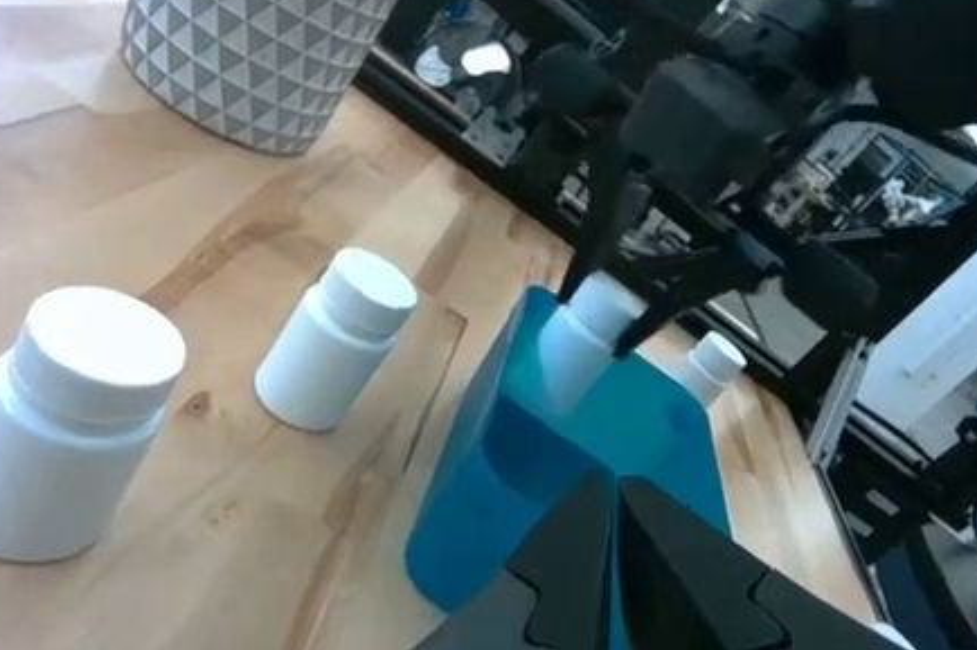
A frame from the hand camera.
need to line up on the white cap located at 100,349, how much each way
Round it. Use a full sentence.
Pointing the fingers straight at the white cap located at 100,349 calls for a shift of 12 centimeters left and 0 centimeters up.
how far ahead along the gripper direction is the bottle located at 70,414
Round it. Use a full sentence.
To be level with the bottle located at 70,414, the gripper must still advance 7 centimeters.
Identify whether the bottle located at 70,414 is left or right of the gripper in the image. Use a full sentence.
The bottle located at 70,414 is positioned to the gripper's left.
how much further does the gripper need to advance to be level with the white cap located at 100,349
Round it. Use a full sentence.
Along where the gripper points, the separation between its tips and the white cap located at 100,349 is 8 centimeters.
